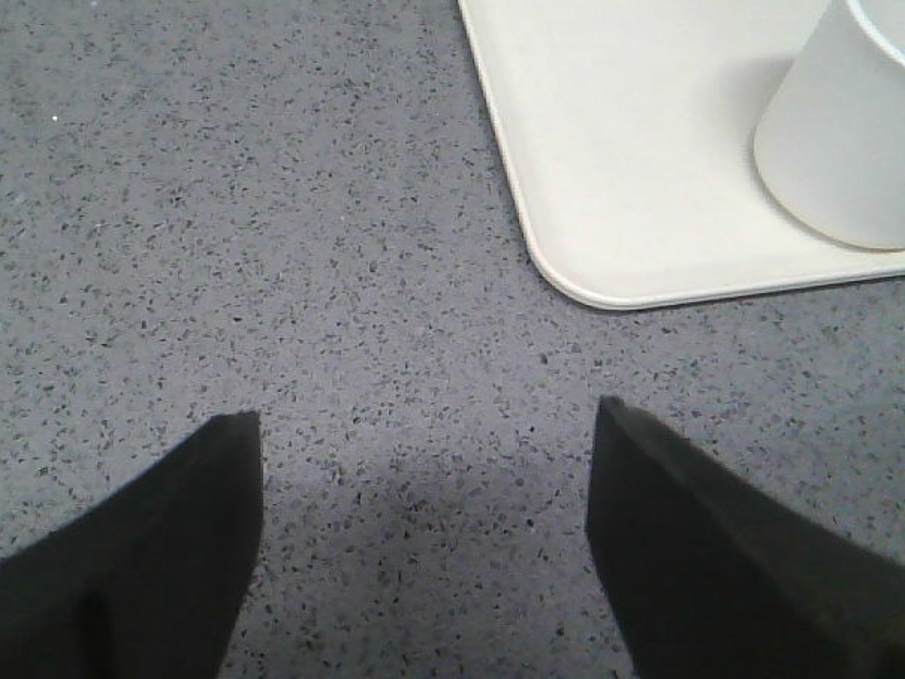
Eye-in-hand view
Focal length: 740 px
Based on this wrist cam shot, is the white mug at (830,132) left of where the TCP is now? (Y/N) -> N
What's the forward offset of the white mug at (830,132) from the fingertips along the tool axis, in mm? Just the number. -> 173
